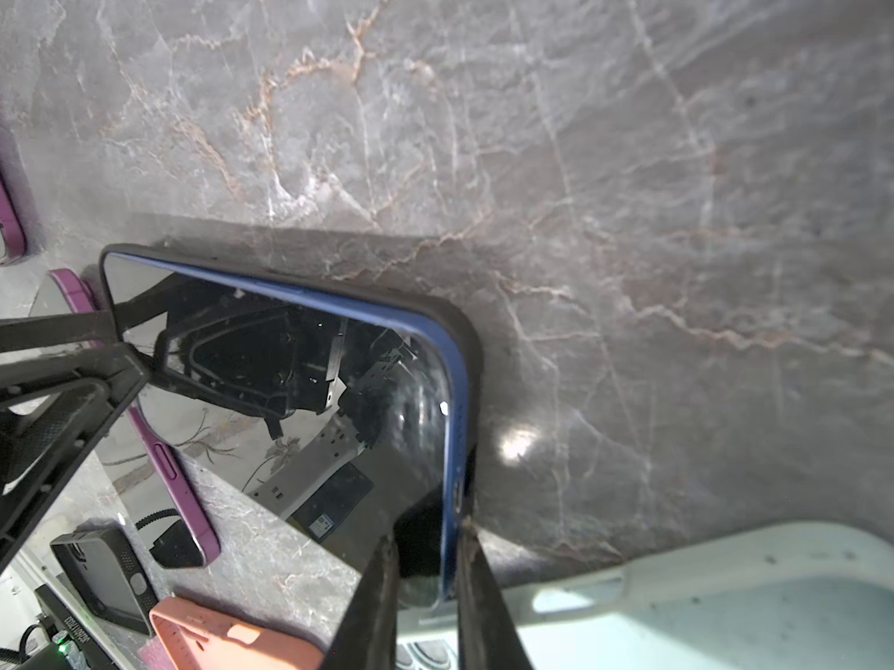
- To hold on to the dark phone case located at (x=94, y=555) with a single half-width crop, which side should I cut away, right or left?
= right
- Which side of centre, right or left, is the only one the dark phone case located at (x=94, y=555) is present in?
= left
